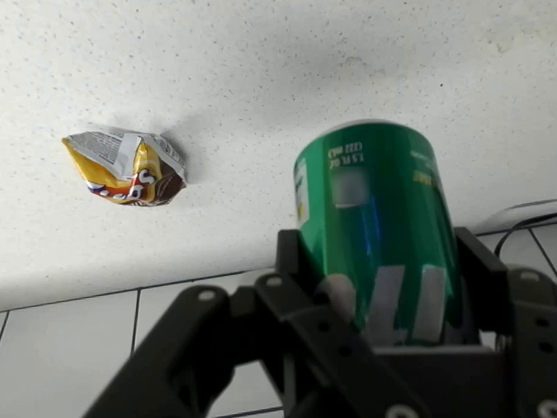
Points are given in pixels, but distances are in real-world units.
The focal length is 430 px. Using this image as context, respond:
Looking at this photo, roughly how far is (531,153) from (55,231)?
0.60m

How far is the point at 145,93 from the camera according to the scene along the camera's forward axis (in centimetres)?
40.8

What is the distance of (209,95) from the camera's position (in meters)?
0.42

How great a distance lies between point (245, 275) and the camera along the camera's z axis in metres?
0.67

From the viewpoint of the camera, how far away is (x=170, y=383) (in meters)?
0.09

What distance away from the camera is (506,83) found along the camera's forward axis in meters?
0.44

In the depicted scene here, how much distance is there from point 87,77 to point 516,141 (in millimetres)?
469

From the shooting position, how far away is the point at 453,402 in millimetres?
81

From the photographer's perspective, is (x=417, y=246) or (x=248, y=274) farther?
(x=248, y=274)

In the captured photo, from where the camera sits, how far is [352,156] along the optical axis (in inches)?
5.76

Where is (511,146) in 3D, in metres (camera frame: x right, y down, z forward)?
(0.281, -0.075, 0.515)

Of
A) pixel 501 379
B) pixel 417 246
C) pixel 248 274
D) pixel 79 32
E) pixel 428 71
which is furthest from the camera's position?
pixel 248 274

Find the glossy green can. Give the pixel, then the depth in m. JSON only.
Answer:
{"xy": [379, 181], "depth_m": 0.138}

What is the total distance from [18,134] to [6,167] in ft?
0.17

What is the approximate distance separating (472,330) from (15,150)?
18.24 inches

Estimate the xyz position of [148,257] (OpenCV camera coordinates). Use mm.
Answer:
(-181, 68, 612)

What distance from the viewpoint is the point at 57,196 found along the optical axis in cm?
50.2

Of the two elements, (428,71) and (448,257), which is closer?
(448,257)

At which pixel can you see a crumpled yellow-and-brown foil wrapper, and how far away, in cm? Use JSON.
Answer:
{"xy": [131, 169], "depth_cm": 40.3}
